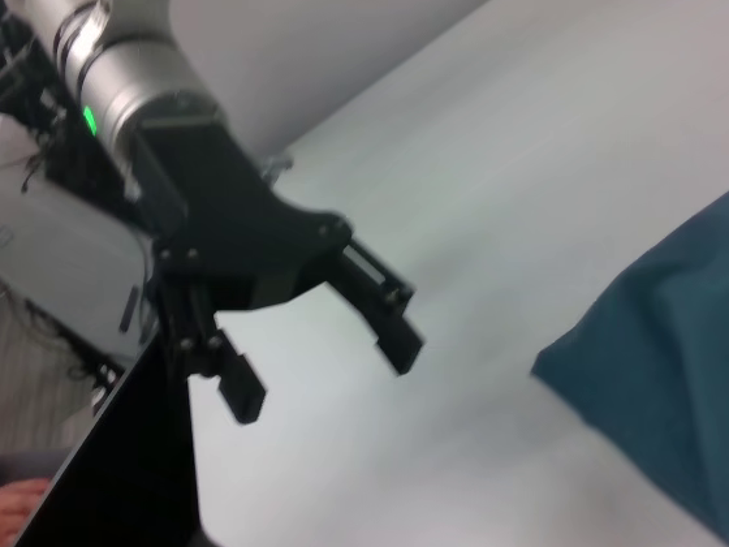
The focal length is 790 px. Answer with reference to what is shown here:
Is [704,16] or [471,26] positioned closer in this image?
[704,16]

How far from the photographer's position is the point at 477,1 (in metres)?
0.773

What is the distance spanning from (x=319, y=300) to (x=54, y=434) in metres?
1.808

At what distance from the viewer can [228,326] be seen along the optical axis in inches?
22.93

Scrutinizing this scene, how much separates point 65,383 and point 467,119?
197.6 centimetres

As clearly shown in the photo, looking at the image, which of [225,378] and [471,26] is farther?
[471,26]

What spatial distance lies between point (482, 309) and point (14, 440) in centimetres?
210.8

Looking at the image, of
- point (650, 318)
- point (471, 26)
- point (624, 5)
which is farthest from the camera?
point (471, 26)

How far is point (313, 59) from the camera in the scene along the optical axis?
77.3cm

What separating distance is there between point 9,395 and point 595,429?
2.448 meters

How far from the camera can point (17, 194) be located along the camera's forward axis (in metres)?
1.596

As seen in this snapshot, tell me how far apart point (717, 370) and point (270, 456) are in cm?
24.6

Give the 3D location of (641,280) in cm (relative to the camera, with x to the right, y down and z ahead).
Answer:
(12.4, 0.3, 35.7)

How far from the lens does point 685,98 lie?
0.474m

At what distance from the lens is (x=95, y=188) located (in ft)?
5.352

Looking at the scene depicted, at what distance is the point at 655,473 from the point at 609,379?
0.049m

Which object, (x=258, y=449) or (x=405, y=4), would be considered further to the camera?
(x=405, y=4)

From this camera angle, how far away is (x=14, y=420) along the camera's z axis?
7.584ft

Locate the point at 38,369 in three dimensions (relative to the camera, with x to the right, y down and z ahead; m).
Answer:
(-1.017, 0.299, 2.462)

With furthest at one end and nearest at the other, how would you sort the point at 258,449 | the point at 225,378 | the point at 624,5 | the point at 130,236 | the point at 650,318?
the point at 130,236 → the point at 624,5 → the point at 258,449 → the point at 650,318 → the point at 225,378

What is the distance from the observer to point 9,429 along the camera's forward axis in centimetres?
228.8

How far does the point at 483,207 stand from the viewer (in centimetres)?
50.9

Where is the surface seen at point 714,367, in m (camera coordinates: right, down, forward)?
(0.142, 0.038, 0.324)
